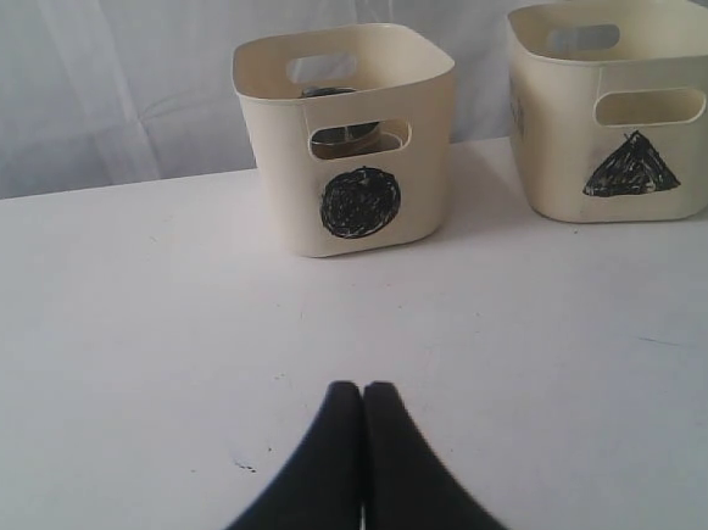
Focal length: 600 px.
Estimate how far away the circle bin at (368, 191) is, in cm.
47.9
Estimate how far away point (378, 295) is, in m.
0.472
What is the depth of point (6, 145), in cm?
75.2
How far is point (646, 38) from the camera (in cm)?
61.7
